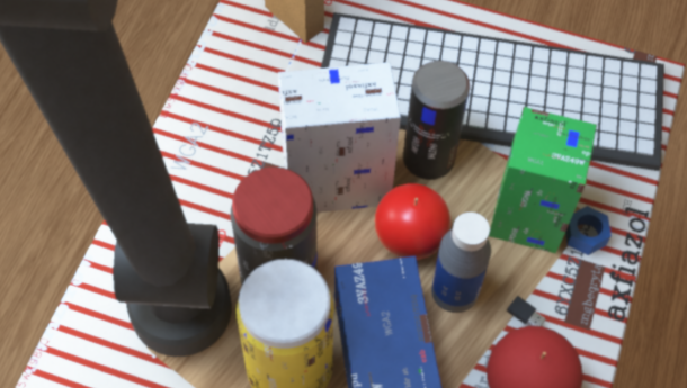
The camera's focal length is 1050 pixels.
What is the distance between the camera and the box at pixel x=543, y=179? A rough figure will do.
90 cm
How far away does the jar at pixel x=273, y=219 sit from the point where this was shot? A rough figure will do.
86 cm
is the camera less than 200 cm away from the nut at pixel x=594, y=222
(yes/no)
yes
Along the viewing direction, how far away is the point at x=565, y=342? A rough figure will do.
89 cm
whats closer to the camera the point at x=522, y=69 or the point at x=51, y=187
the point at x=522, y=69
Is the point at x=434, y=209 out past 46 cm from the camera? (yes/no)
yes
